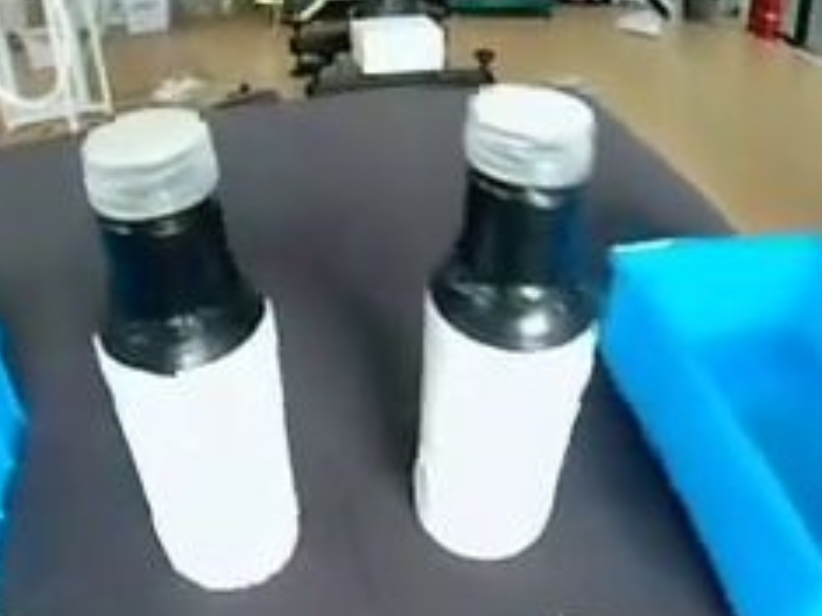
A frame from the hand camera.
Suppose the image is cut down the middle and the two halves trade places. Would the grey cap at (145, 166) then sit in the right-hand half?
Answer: yes
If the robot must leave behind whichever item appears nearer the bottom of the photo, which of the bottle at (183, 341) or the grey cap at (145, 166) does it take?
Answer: the grey cap
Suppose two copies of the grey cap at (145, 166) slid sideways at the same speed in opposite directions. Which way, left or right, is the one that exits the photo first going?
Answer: left
